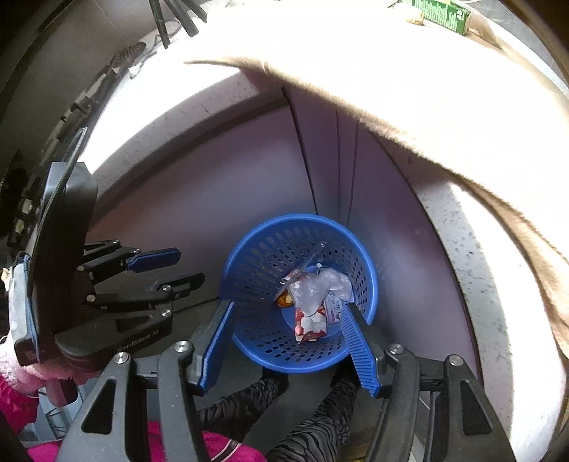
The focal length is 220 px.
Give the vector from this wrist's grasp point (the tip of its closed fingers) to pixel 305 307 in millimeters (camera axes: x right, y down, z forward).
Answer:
(42, 97, 344)

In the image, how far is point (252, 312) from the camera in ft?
1.379

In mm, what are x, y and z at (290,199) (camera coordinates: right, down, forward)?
(8, -82, 373)

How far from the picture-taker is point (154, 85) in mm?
162

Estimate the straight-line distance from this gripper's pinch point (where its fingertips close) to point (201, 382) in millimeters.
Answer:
76

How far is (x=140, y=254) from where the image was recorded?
16.3 centimetres

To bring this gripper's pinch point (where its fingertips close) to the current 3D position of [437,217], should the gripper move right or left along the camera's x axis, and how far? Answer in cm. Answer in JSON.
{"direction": "right", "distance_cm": 7.4}

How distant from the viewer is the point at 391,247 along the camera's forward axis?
0.790 feet

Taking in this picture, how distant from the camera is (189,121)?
15.2 centimetres

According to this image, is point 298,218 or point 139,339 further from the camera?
point 298,218

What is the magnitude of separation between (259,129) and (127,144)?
13.7cm

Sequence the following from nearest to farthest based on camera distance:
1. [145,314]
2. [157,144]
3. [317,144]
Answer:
1. [145,314]
2. [157,144]
3. [317,144]

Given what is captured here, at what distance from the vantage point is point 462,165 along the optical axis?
61mm

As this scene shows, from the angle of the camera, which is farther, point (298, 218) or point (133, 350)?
point (298, 218)

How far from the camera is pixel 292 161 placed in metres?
0.282

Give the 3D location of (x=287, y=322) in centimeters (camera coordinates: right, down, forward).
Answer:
(0.4, 18.4, 52.1)

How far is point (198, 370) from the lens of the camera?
6.4cm

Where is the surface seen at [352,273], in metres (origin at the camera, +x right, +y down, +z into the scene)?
(0.139, 0.055, 0.443)

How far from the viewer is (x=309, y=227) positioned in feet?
1.229

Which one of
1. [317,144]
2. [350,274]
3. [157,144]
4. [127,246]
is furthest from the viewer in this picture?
[350,274]

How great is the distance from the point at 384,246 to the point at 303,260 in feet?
0.834

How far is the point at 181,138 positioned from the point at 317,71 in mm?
141

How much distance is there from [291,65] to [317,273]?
1.510 feet

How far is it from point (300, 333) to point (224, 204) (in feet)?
1.029

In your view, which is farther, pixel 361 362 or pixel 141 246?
pixel 141 246

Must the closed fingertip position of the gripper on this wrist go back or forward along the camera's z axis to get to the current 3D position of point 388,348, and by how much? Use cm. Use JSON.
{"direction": "back", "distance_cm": 5.6}

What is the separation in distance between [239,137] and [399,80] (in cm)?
17.9
